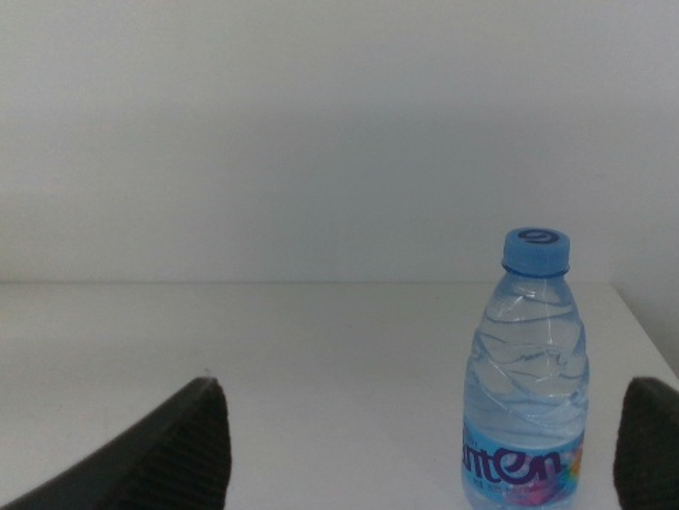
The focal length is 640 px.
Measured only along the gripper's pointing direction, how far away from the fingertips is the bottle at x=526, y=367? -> 17.0 cm along the approach axis.
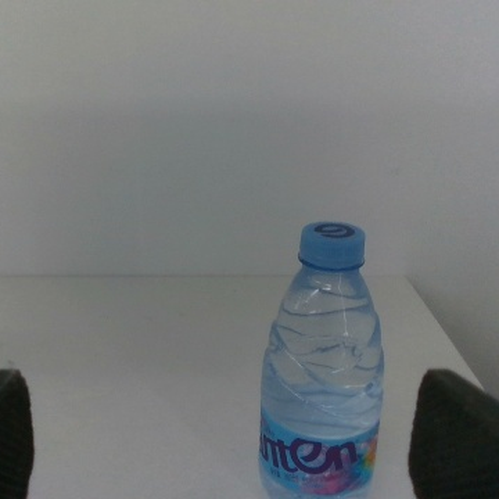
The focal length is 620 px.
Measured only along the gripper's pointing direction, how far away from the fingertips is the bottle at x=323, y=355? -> 17.0 cm along the approach axis.
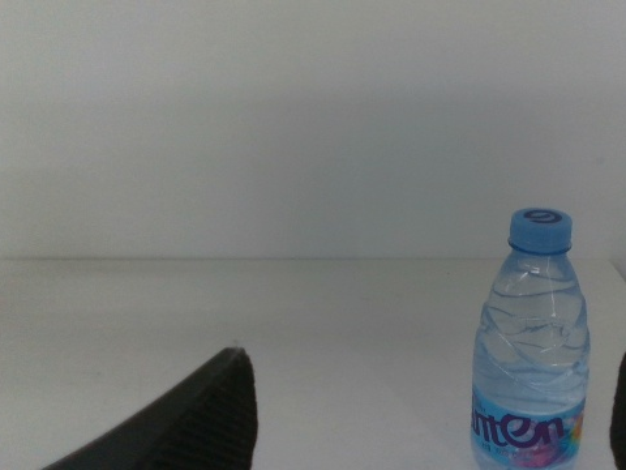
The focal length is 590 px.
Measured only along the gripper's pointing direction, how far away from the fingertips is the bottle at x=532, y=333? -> 16.8 cm along the approach axis.
